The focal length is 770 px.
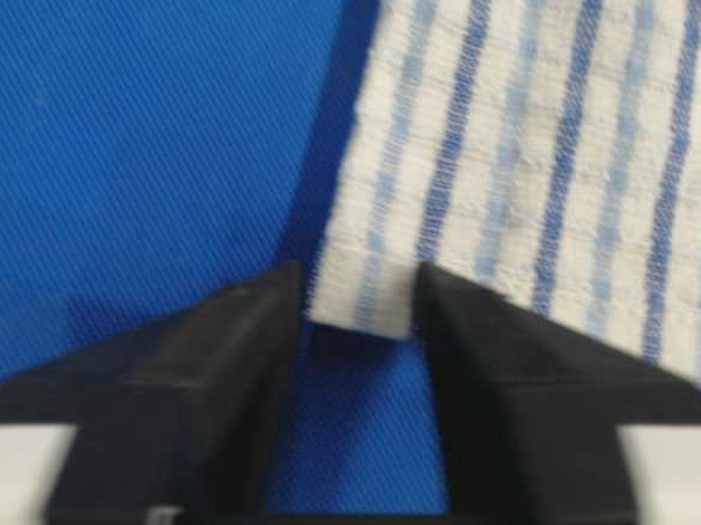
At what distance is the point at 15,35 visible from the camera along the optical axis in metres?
0.16

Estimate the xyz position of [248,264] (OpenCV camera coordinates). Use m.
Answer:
(-0.022, 0.001, 0.167)

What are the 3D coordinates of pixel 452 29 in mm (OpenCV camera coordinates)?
(24, -54, 176)

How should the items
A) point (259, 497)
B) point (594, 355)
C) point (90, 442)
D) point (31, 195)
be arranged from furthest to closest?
1. point (31, 195)
2. point (259, 497)
3. point (594, 355)
4. point (90, 442)

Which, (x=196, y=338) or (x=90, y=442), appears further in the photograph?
(x=196, y=338)

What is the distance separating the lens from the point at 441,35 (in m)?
0.18

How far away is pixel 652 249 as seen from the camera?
0.18 metres

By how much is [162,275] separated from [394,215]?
0.05 meters

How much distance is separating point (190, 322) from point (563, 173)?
0.10m

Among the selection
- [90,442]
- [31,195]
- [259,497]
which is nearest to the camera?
[90,442]

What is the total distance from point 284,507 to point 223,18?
0.355ft

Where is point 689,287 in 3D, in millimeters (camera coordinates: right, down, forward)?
(81, 6, 183)

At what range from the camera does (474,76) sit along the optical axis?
17.6 centimetres

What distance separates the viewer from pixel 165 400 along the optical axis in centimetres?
8.7

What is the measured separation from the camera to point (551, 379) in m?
0.09

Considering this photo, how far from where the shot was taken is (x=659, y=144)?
184 mm

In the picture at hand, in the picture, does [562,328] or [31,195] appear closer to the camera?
[562,328]

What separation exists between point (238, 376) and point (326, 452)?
0.204ft

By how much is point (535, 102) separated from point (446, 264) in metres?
0.04

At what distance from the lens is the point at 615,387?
0.299ft

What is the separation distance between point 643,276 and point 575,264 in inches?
0.70

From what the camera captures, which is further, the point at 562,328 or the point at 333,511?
the point at 333,511

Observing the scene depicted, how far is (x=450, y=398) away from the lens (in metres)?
0.13
